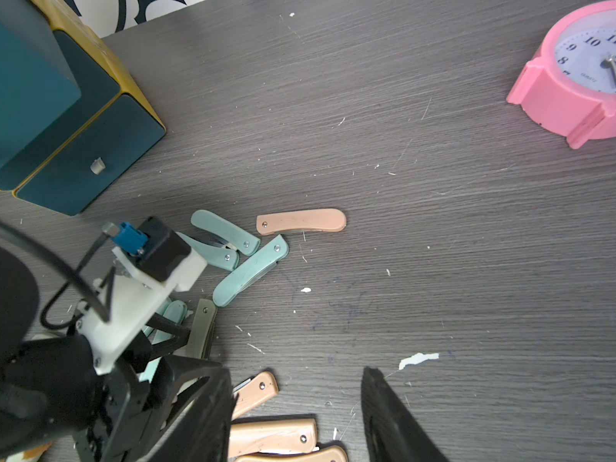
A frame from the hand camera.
You're trying to reach the pink alarm clock at <602, 76>. Move left or right? right
if the hand moves 40 cm straight ahead, does it still fall short of the pink alarm clock at <602, 76>
Yes or no? no
Find how much the pink alarm clock at <602, 76> is above or below the end effector axis, per the wrist camera. up 10.0 cm
